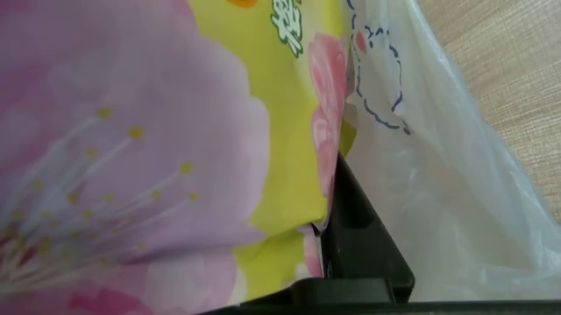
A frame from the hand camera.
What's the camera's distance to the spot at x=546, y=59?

8.1 inches.

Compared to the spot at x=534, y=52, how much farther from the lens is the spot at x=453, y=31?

2.0 inches.

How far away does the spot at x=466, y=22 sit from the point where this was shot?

9.9 inches.

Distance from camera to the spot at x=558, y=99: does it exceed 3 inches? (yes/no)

Yes.

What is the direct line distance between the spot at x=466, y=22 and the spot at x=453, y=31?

0.5 inches.

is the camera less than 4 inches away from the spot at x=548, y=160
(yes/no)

No.

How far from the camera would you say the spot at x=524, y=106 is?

8.4 inches.

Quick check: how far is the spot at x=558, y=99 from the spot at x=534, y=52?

1.6 inches.

